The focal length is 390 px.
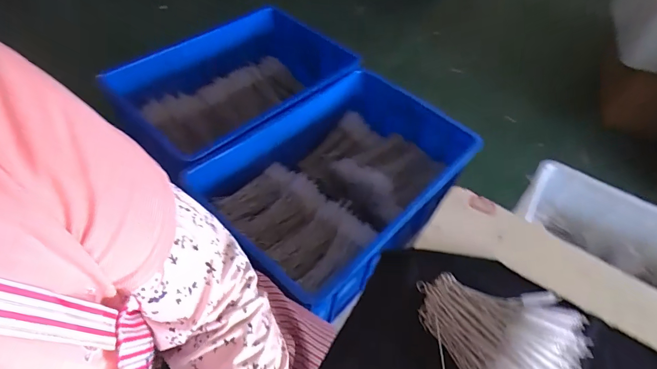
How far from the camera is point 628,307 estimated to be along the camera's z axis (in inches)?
18.16

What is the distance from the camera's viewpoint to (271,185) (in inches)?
37.44

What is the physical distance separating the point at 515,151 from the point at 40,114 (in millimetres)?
1786

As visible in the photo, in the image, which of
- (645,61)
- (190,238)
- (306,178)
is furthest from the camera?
(645,61)

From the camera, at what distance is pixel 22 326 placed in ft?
0.608

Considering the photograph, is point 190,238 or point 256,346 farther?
point 256,346

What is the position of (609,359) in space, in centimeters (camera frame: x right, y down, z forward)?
(31.4, 19.6, 43.2)

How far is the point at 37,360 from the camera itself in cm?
19.8

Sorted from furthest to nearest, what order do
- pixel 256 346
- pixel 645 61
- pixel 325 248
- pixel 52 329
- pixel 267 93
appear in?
1. pixel 645 61
2. pixel 267 93
3. pixel 325 248
4. pixel 256 346
5. pixel 52 329

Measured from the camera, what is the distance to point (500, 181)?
5.604 feet

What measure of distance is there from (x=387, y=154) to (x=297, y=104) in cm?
29.4

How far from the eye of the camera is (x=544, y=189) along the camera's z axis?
904 millimetres

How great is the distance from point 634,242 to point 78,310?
1078mm

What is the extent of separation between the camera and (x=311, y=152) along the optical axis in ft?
3.547

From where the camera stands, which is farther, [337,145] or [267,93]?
[267,93]

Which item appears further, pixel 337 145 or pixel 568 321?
pixel 337 145

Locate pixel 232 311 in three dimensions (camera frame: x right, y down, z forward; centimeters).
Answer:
(-7.9, 10.5, 32.0)

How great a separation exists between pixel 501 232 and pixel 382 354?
255mm

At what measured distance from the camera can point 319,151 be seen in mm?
1078

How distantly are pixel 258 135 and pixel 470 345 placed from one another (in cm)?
64.4

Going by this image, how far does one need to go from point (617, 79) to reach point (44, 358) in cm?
185.5

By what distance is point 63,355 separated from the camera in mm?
210

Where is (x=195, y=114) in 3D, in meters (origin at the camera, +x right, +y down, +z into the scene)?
(-0.397, -0.210, 1.157)
